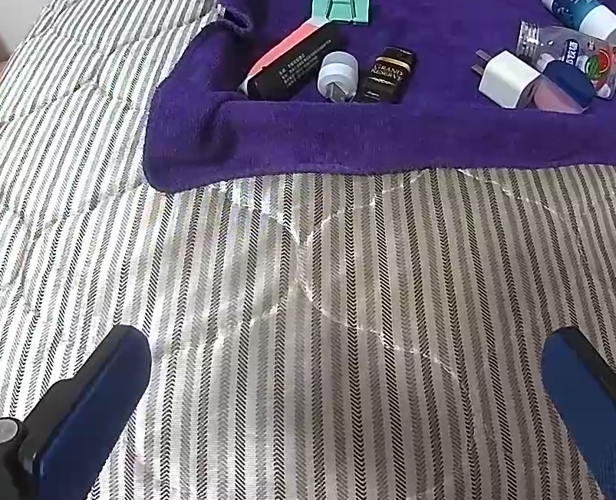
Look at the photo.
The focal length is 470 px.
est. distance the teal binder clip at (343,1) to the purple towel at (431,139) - 14.5 cm
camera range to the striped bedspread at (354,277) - 22.3 cm
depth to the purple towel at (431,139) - 23.3 cm
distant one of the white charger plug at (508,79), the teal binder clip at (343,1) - the teal binder clip
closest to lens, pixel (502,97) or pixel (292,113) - pixel (292,113)
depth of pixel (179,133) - 22.0 cm
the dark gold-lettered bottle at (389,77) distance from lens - 26.7 cm
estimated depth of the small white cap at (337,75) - 25.4 cm
